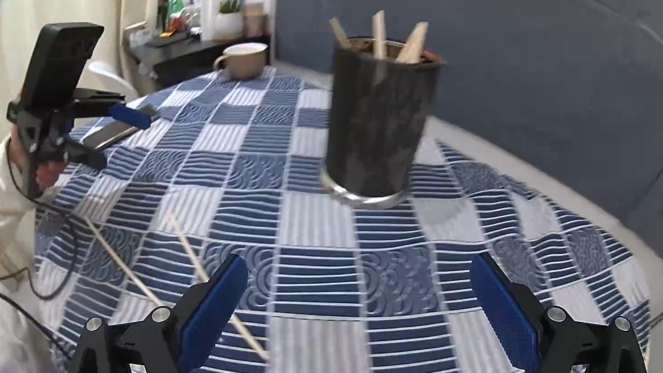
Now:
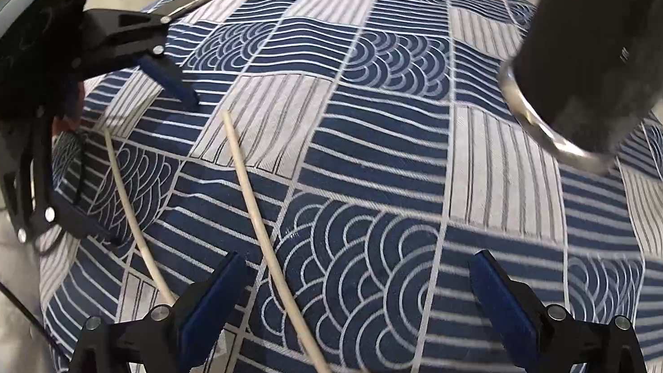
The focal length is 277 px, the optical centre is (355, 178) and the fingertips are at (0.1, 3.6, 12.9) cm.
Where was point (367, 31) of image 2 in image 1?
[241, 154]
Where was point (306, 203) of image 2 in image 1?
[212, 246]
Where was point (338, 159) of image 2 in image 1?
[226, 225]
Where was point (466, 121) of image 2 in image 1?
[290, 200]
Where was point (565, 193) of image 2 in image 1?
[357, 223]
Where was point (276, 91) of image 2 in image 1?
[192, 196]
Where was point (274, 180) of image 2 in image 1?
[197, 238]
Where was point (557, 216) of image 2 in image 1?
[348, 236]
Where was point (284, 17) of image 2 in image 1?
[191, 150]
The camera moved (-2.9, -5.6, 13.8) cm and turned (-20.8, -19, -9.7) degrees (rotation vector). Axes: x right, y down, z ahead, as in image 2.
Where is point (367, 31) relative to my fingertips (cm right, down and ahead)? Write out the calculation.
In image 1: (241, 154)
Lens distortion: too large to triangulate
Depth by eye ≈ 19.7 cm
Right of the camera ≈ 1.0 cm
Down from the camera ≈ -11.7 cm
From the fingertips = (right, down, depth) - fingertips = (1.0, -11.7, 19.7) - (0.1, 3.6, 12.9) = (0.9, -15.3, 6.8) cm
Would closing now pinch that exact spot? no
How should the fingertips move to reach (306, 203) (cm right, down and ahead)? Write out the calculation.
In image 1: (212, 246)
Lens distortion: too large to triangulate
Depth by eye ≈ 12.7 cm
Right of the camera = (x - centre x) * depth / focal length = (306 - 355) * 12.7 / 277 = -2.2 cm
Down from the camera = (y - centre y) * depth / focal length = (203 - 178) * 12.7 / 277 = 1.1 cm
From the fingertips = (right, down, depth) - fingertips = (-2.2, 1.1, 12.7) - (0.1, 3.6, 12.9) = (-2.3, -2.5, -0.2) cm
Would closing now pinch that exact spot? no
